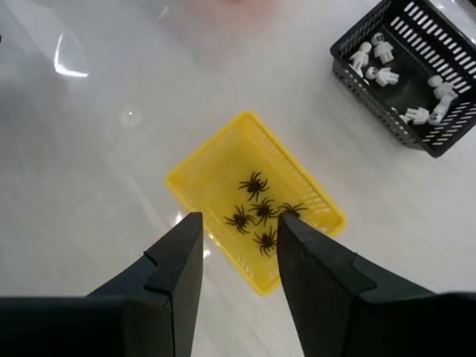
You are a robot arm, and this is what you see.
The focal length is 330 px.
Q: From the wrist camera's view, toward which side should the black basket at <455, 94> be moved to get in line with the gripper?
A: left
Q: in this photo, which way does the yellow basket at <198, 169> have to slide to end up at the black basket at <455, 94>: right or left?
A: right
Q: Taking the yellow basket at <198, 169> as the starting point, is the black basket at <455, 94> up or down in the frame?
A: up
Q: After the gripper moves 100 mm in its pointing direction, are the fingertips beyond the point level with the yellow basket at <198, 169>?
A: No
